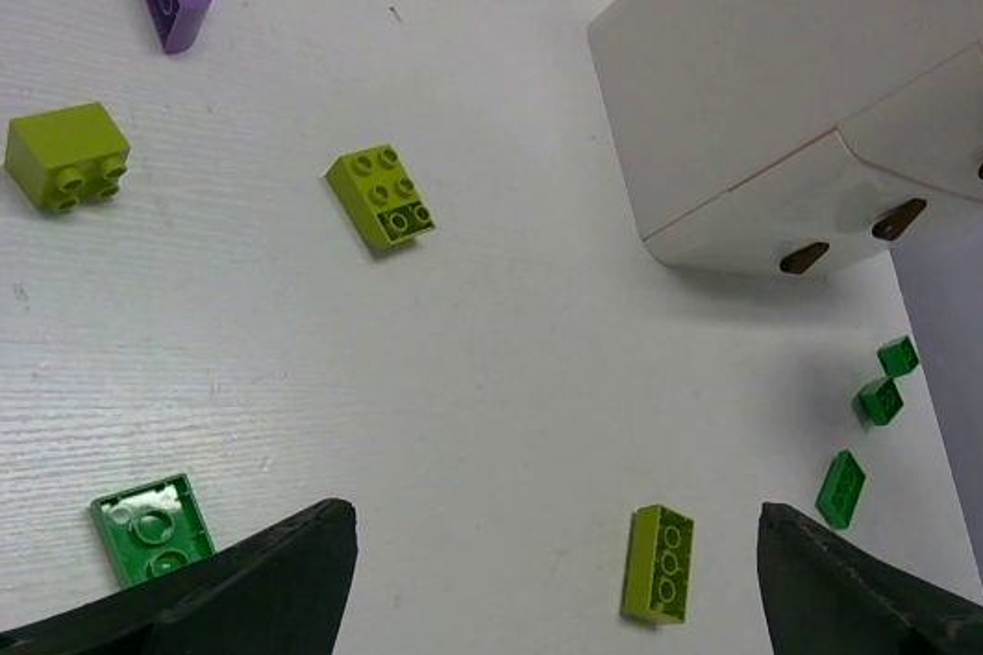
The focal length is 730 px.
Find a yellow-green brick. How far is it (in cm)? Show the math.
Position in the image: (659, 539)
Edges: (653, 622), (667, 507)
Span in pixels = √((667 − 653)² + (622 − 507)²) = 116 px
Real span ≈ 6.7 cm
Distance = focal length × real span / span in pixels = 730 × 6.7 / 116 = 42.2 cm
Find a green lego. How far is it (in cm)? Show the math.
Position in the image: (67, 152)
Edges: (57, 112), (76, 204)
Span in pixels = √((76 − 57)² + (204 − 112)²) = 94 px
Real span ≈ 3.3 cm
Distance = focal length × real span / span in pixels = 730 × 3.3 / 94 = 25.6 cm
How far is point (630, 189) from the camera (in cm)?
51.3
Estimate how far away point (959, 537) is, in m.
0.74
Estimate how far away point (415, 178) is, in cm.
39.6
